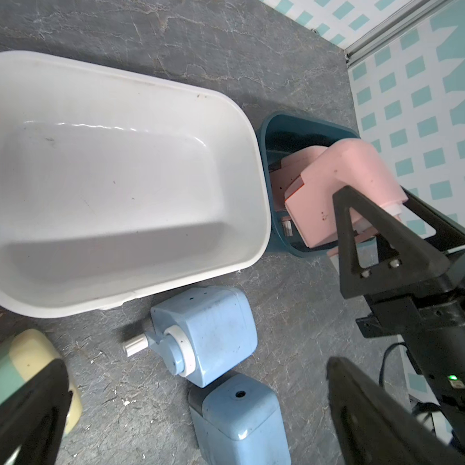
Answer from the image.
1. left or right of the gripper, the white oblong plastic tray near x=111, y=206?
left
2. In the approach direction, what's the distance between the fingertips and the white oblong plastic tray near x=111, y=206 (mm)? Just the number.
168
